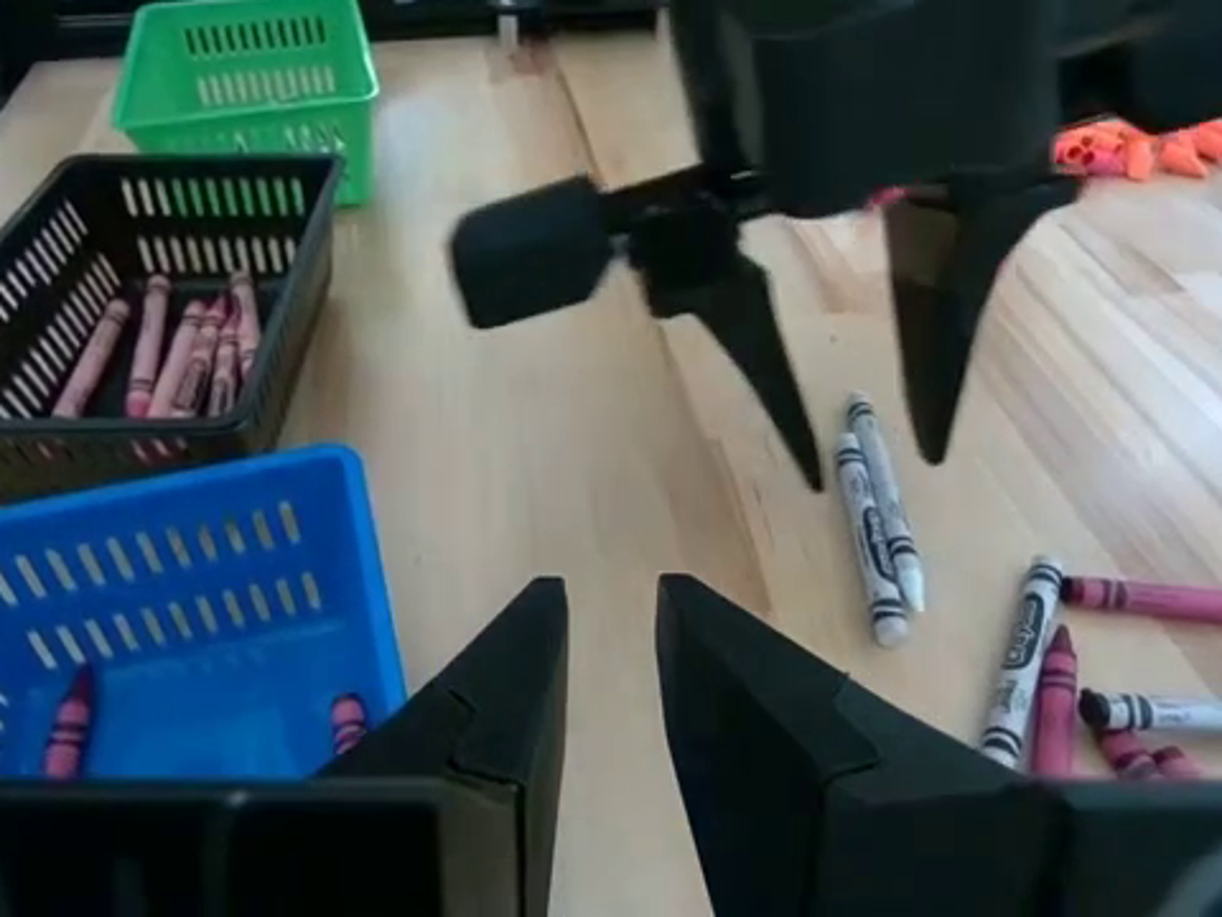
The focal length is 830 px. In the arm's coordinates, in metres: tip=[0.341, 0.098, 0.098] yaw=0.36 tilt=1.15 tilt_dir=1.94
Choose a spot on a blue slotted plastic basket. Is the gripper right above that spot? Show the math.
Blue slotted plastic basket: pixel (118, 587)
Going straight down, the gripper lands at: (596, 893)
Offset right in the picture ~ -0.120 m
Offset up in the picture ~ 0.061 m
Picture right, in the arm's axes = (cos(yaw), sin(yaw)) = (cos(0.36), sin(0.36)) = (0.936, 0.352)
Picture up, in the arm's axes = (-sin(yaw), cos(yaw)) = (-0.352, 0.936)
Move = offset right * picture right + offset up * picture up = -0.120 * (0.936, 0.352) + 0.061 * (-0.352, 0.936) = (-0.134, 0.015) m
Goal = tip + move = (0.341, 0.098) + (-0.134, 0.015) = (0.207, 0.113) m
Length of the move = sqrt((-0.134)**2 + 0.015**2) = 0.135 m
Lined up (within 0.02 m)? 0.135 >= 0.02, so no
